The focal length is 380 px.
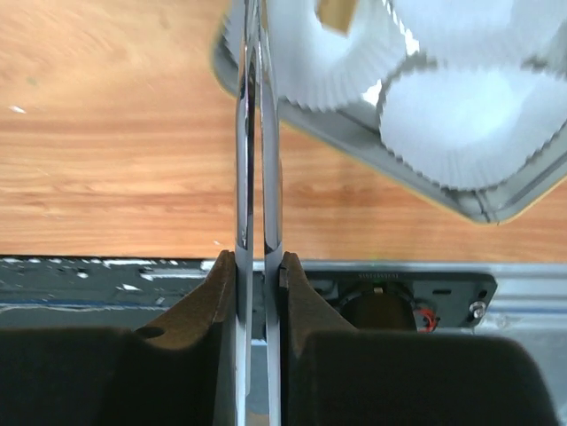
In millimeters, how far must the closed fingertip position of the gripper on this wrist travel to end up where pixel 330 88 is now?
103

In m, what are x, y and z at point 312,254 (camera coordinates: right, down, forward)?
(0.024, 0.034, 0.317)

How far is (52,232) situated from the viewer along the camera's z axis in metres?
0.314

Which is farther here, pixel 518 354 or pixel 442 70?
pixel 442 70

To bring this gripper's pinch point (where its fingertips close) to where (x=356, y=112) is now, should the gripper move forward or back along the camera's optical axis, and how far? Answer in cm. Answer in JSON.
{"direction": "forward", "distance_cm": 7.7}

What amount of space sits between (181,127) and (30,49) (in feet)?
0.308

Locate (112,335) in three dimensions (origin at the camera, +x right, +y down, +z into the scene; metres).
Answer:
(-0.015, 0.011, 0.033)

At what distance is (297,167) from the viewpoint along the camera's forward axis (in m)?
0.262

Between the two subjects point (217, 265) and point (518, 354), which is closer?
point (518, 354)

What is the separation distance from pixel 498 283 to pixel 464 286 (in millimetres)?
32

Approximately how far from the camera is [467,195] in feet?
0.752

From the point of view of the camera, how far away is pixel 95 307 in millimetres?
375

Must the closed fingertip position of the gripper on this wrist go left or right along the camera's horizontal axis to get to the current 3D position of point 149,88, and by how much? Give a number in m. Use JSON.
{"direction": "left", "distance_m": 0.073}

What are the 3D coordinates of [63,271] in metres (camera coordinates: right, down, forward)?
(-0.204, 0.054, 0.348)

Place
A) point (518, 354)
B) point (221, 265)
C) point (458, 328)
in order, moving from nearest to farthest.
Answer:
point (518, 354), point (221, 265), point (458, 328)

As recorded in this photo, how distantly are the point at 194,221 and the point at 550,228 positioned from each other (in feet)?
0.892

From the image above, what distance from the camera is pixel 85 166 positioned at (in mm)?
268

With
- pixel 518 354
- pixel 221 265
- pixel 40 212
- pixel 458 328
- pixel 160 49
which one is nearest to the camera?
pixel 518 354

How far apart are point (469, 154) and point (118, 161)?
0.232 meters

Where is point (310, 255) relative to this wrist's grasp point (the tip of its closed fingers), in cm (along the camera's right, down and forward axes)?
(3.0, 1.6, 16.9)

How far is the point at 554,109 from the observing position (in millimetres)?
203

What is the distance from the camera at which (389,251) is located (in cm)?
31.2

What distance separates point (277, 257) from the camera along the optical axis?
5.02 inches

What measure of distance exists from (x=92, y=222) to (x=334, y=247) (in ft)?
0.644

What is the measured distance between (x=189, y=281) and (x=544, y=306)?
1.067 feet

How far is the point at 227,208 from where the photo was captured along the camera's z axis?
288 mm
